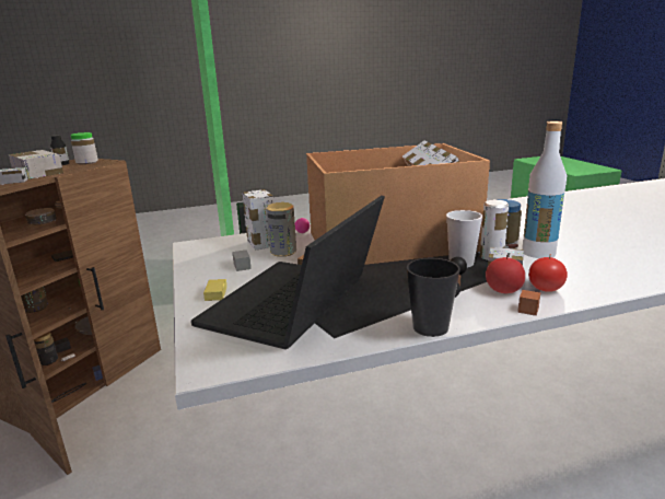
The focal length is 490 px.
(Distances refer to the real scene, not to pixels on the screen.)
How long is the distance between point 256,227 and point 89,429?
95.4 centimetres

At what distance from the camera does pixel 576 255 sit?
114.6cm

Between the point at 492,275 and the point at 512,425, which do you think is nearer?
the point at 492,275

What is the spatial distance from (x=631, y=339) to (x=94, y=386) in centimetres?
207.8

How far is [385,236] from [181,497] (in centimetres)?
90.5

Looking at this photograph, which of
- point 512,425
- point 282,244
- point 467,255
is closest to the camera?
point 467,255

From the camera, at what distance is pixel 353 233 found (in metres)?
0.888

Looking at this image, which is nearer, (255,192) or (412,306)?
(412,306)

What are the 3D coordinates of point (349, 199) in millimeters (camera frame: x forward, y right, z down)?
(1081, 37, -109)

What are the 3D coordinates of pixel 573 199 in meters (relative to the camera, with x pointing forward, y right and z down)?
(1.576, 0.769, -0.159)

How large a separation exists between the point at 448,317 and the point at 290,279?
36.2cm

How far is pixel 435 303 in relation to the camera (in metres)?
0.807

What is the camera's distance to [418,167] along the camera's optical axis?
108.6cm

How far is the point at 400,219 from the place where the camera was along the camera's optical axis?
1.121m

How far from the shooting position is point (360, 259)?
1003mm

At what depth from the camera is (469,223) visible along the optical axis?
1.056 metres

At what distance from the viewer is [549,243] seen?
3.684 ft
